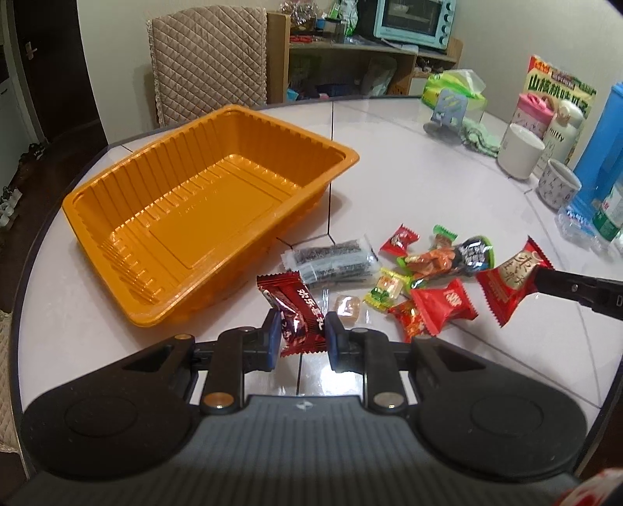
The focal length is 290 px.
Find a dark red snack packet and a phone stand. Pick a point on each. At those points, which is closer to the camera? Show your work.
Dark red snack packet: at (297, 307), depth ≈ 15.5 cm
Phone stand: at (446, 113), depth ≈ 46.8 cm
Comparison: 15.5 < 46.8
Closer to the camera: dark red snack packet
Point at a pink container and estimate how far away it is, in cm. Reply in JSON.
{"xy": [531, 113], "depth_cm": 41.9}
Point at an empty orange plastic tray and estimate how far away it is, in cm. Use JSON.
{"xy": [129, 230], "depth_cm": 30.1}
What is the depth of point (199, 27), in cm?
75.6
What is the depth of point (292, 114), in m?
0.515
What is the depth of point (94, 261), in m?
0.191
